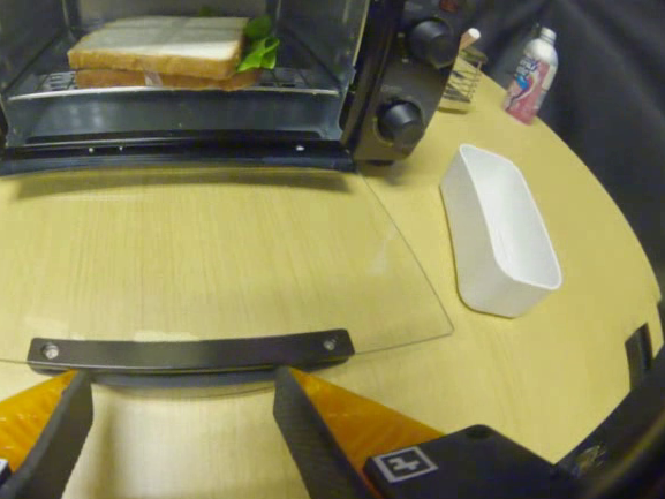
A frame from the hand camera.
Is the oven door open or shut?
Open
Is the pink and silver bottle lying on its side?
No, it's standing upright
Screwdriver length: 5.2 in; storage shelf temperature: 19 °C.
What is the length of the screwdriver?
5.2 in
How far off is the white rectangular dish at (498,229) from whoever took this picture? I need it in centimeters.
30.9
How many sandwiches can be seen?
There is one sandwich.
